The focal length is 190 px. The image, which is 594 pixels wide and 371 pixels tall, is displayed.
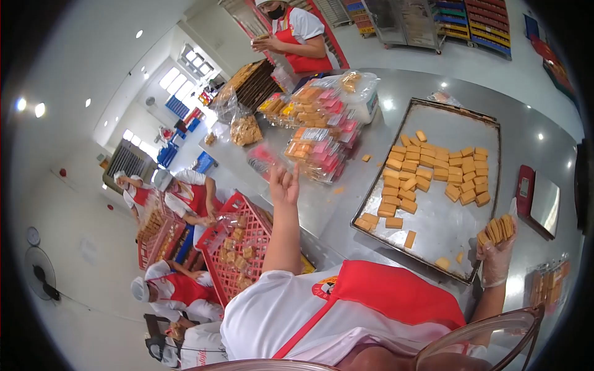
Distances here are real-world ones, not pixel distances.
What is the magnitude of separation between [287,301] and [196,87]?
691.0 cm

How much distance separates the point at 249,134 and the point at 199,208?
0.925 meters

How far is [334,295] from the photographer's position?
0.226 meters

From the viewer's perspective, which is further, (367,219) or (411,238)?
(367,219)

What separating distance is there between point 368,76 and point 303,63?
67.3 centimetres

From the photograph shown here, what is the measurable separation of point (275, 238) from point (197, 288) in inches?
49.82

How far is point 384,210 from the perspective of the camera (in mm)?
390

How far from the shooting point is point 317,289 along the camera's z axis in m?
0.247

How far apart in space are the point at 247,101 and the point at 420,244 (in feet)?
3.592

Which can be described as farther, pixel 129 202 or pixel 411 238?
pixel 129 202

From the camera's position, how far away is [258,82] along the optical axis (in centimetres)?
100.7

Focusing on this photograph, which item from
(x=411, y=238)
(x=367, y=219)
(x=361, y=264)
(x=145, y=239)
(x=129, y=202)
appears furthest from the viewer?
(x=129, y=202)

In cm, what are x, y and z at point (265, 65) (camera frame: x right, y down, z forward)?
(-21.9, -75.6, 98.7)

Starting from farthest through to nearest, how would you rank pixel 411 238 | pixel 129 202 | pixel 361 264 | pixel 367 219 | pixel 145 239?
1. pixel 129 202
2. pixel 145 239
3. pixel 367 219
4. pixel 411 238
5. pixel 361 264

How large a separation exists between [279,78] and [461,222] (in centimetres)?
104.3

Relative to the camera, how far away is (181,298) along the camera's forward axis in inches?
42.72

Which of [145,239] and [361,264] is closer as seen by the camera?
[361,264]

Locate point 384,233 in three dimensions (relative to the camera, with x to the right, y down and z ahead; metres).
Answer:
(0.182, 0.100, 0.380)

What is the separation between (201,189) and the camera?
143.9cm

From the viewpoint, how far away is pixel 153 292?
33.08 inches

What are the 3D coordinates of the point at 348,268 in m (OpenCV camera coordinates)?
(0.078, 0.134, 0.286)

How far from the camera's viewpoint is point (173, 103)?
5.387 m

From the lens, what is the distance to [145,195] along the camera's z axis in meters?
1.721
